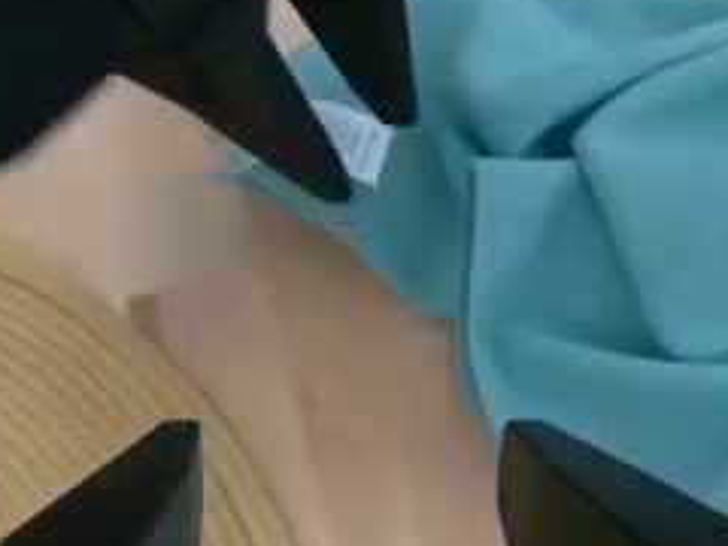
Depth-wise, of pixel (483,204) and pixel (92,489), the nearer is pixel (92,489).
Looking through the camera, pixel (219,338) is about 29.3 centimeters away.
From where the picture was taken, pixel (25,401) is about 28.5 centimeters away.
